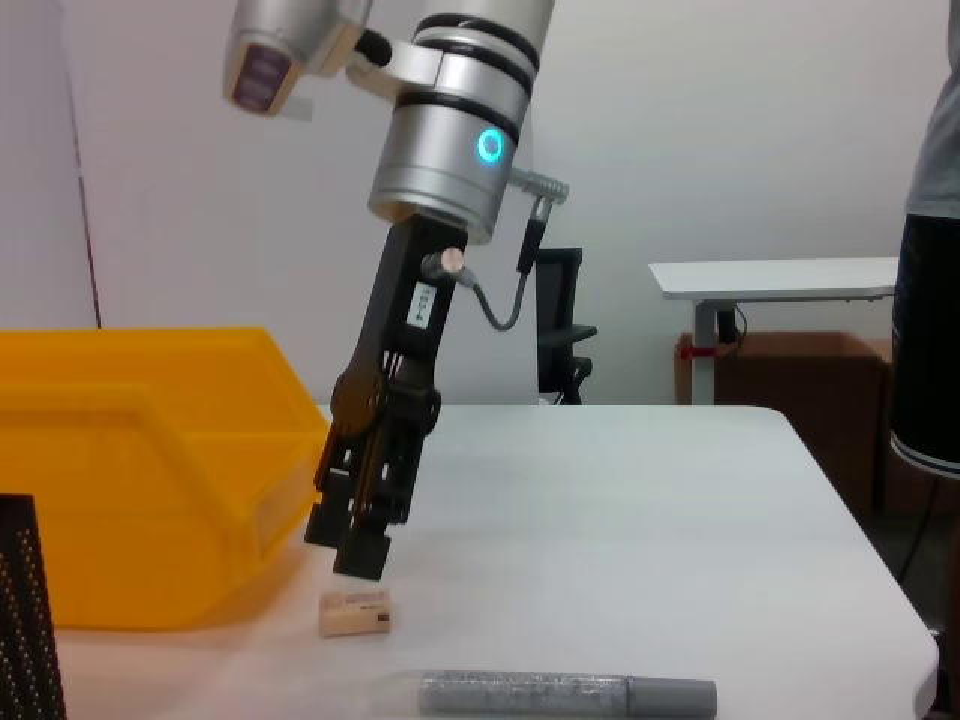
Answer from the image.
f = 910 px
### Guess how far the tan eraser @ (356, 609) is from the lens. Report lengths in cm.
41.3 cm

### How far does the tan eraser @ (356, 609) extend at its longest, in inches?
1.2 in

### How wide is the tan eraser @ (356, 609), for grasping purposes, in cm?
1.9 cm

